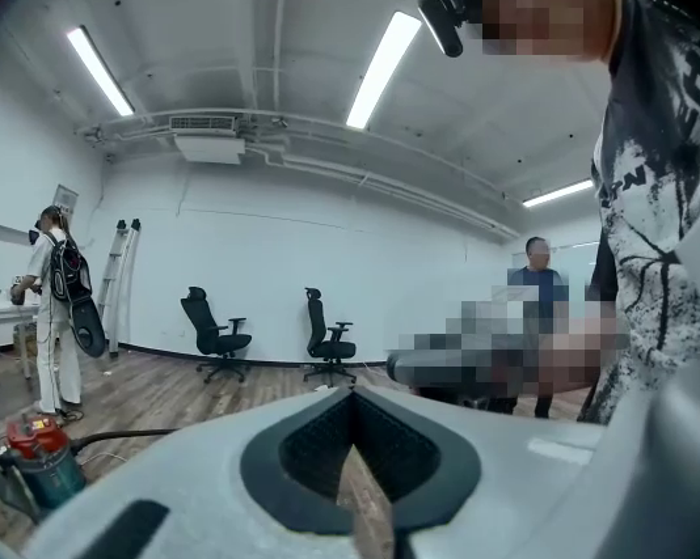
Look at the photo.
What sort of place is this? A sparsely furnished indoor room
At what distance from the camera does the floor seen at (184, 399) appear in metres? About 1.28 m
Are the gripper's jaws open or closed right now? Partly open, tips close together
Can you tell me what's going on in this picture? A wide-angle gripper view shows a white-walled room with two black office chairs, a ladder leaning on the wall, a red and teal machine on the wood-look floor, and a few people standing around, with parts of the image pixelated.
